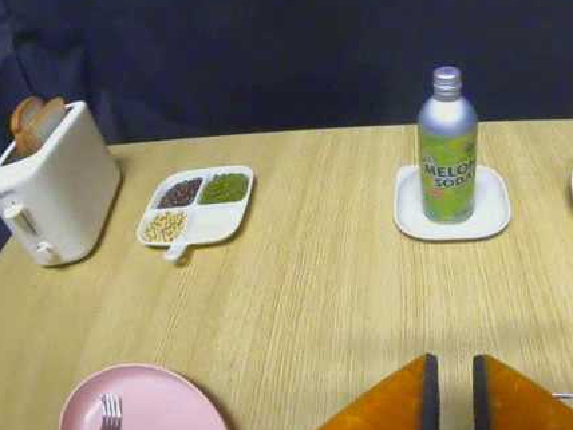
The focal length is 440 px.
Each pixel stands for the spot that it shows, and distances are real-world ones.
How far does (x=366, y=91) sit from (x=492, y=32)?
251mm

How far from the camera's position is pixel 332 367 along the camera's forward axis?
15.40 inches

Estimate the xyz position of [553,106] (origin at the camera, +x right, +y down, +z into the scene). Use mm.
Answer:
(455, -221, 640)

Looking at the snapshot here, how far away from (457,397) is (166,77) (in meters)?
0.824

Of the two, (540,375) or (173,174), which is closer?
(540,375)

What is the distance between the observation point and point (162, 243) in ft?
1.857

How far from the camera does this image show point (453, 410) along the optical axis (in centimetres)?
31.8

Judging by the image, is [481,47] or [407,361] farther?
[481,47]

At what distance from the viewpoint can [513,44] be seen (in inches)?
22.93

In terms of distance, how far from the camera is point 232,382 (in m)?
0.407

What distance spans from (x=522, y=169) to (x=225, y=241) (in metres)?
0.411

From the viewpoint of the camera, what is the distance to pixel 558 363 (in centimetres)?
31.6

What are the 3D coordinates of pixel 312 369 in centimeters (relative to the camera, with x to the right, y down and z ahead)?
(1.5, 16.6, 39.7)

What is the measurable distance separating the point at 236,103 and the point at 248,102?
0.094ft

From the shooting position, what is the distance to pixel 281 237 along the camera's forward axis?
0.548 meters

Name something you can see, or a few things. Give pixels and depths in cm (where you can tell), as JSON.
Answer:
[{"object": "smooth white tray", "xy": [492, 208], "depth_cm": 48.0}, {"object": "toaster", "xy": [52, 192]}, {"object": "soda bottle", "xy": [446, 148], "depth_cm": 40.2}]

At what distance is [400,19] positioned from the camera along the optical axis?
618mm
